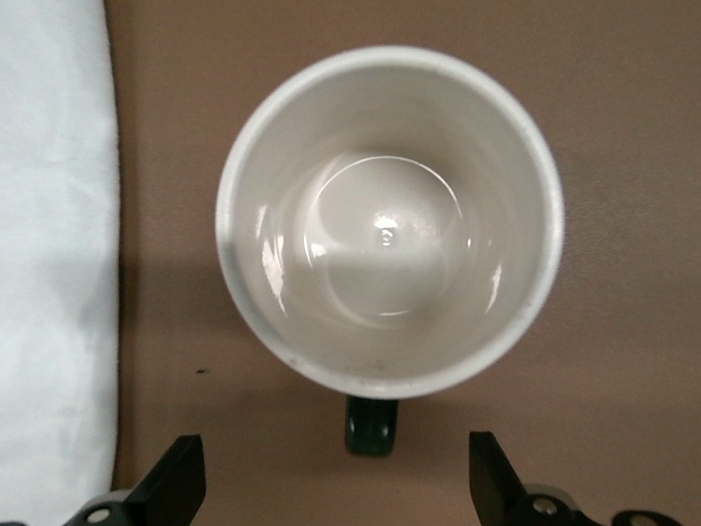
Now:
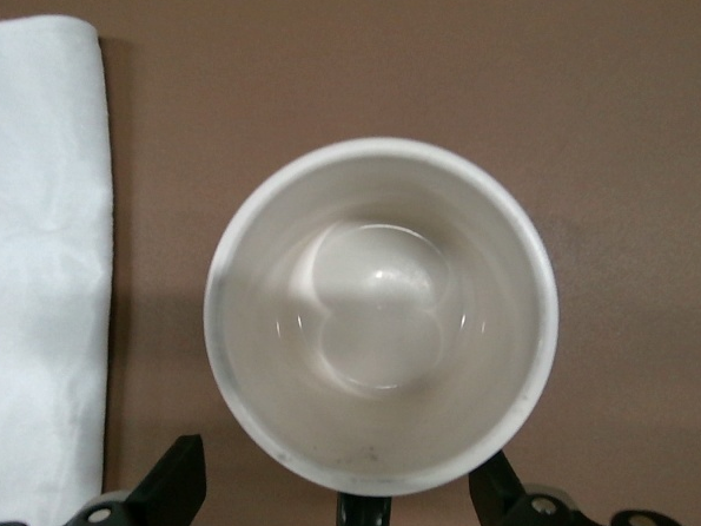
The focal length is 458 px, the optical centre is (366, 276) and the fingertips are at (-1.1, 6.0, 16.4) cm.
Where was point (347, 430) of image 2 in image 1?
[355, 349]
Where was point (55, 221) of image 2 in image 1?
[61, 152]
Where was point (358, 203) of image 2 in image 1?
[365, 129]
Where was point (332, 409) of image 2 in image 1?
[340, 334]
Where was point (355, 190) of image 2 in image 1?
[362, 111]
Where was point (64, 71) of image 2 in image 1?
out of view
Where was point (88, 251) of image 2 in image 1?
[96, 183]
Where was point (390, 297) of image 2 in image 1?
[396, 229]
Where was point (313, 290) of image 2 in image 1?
[320, 225]
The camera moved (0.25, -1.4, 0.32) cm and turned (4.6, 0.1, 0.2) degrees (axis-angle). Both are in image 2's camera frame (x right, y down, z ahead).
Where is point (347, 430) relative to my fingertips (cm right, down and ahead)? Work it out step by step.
Match in image 1: (355, 349)
Lens distortion: small
Corrected for the turn = (355, 349) rotated by (-4.6, -0.1, -0.2) degrees = (354, 387)
Shift in y = 387 - 430 = -43 px
Pixels from centre = 387 - 276 = 111 px
Depth = (focal length × move down - pixels from centre × move ahead) / shift = (458 × (-1.4) - 111 × 0.32) / (-43) = (-641.2 - 35.52) / (-43) = -676.72 / (-43) = 15.7 cm
Right of the camera = (x - centre x) × depth / focal length = (347 - 366) × 15.7 / 458 = -0.7 cm
Down from the camera = (y - centre y) × depth / focal length = (430 - 276) × 15.7 / 458 = 5.3 cm
Offset = (right, down, depth) - fingertips = (-0.7, 5.3, 15.7) - (-1.1, 6.0, 16.4) = (0.4, -0.7, -0.7) cm
Between the fingers? yes
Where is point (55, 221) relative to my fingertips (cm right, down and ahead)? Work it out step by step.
Match in image 1: (61, 152)
Lens distortion: small
Corrected for the turn = (61, 152) rotated by (-4.6, -0.1, -0.2) degrees = (65, 192)
Shift in y = 192 - 221 = -29 px
Pixels from centre = 192 - 276 = -84 px
Depth = (focal length × move down - pixels from centre × move ahead) / shift = (458 × (-1.4) - (-84) × 0.32) / (-29) = (-641.2 - (-26.88)) / (-29) = -614.32 / (-29) = 21.2 cm
Right of the camera ≈ -14.6 cm
Down from the camera ≈ -2.6 cm
Offset = (right, down, depth) - fingertips = (-14.6, -2.6, 21.2) - (-1.1, 6.0, 16.4) = (-13.5, -8.6, 4.8) cm
Between the fingers? no
